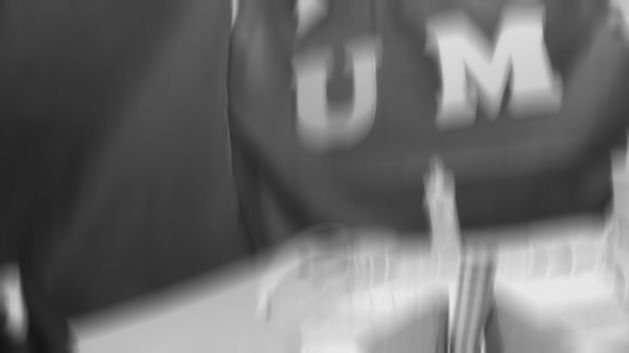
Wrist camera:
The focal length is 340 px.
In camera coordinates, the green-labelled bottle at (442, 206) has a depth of 22.9 inches.
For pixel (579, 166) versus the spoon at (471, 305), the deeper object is pixel (579, 166).
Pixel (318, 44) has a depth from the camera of 39.6 inches.
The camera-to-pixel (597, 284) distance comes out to 11.4 inches.
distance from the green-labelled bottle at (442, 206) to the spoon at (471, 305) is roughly 19.9 inches
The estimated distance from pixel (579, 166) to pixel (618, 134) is 5.6 inches.
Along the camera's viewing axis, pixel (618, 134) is 22.0 inches out.
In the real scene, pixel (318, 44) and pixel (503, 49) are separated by 22.2 inches, point to point.
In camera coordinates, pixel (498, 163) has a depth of 28.5 inches.
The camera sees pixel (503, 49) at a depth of 28.1 inches.
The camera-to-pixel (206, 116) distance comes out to 42.7 inches.
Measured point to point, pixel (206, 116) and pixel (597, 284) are 44.5 inches apart.
